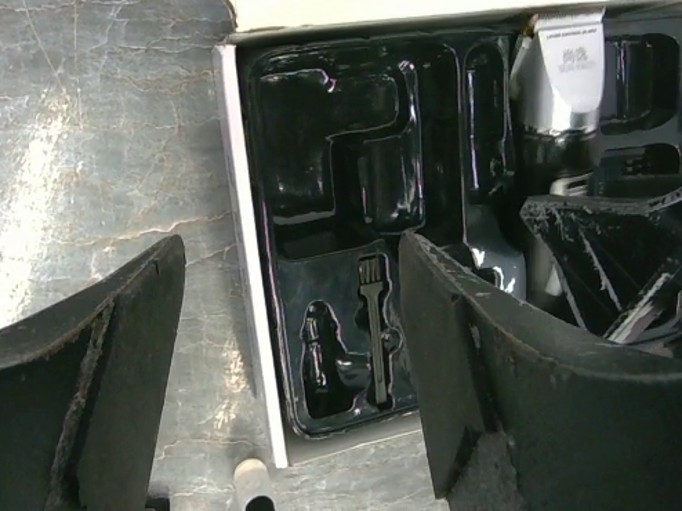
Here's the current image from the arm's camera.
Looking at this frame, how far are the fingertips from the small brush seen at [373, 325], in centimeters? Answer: 14.2
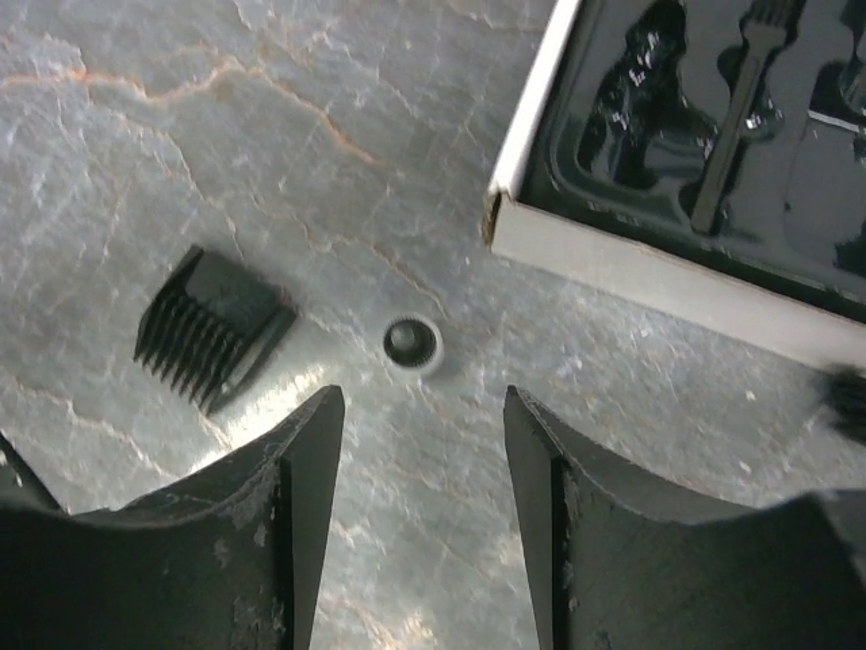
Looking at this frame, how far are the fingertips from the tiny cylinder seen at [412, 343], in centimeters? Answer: 2.1
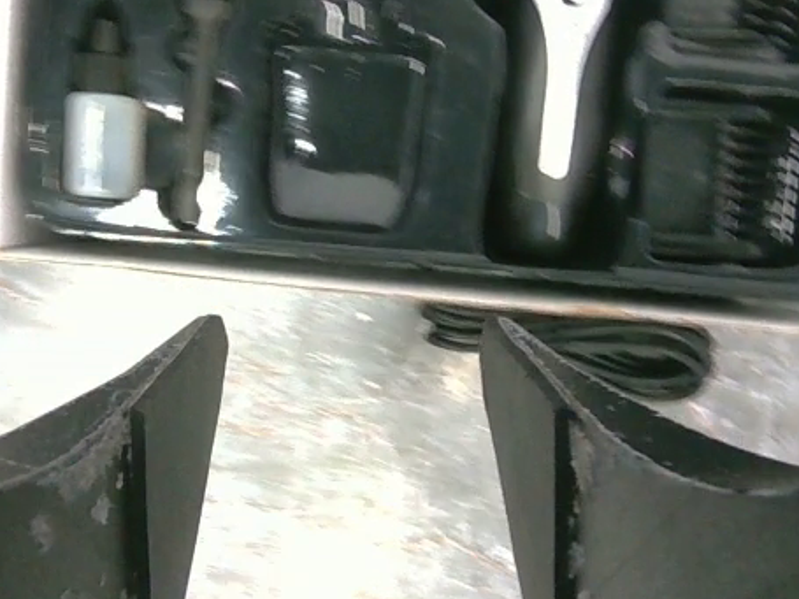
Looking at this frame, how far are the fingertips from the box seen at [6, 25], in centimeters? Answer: 14.0
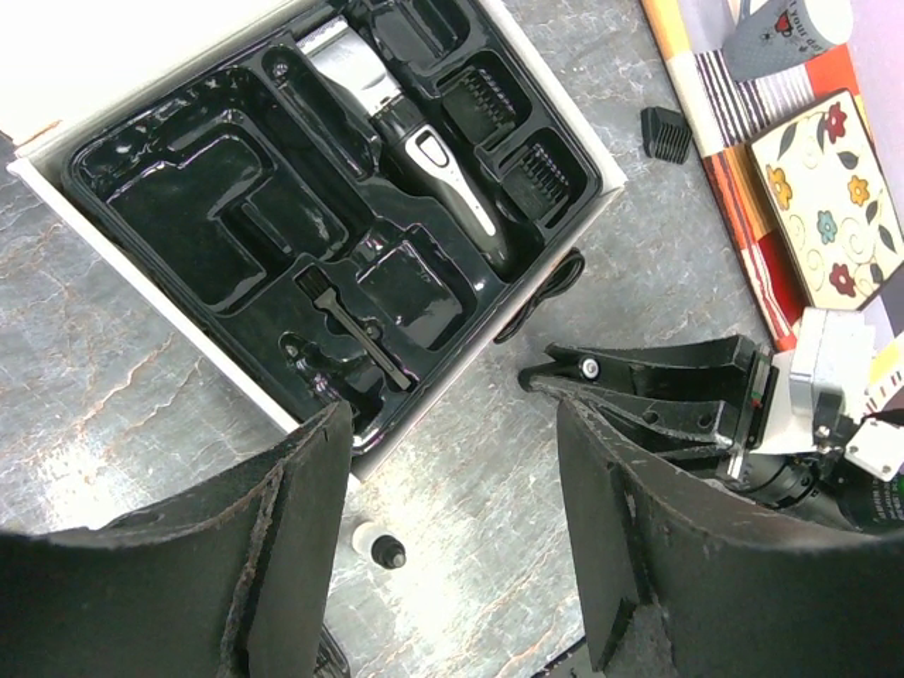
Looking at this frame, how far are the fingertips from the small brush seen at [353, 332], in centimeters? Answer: 15.3
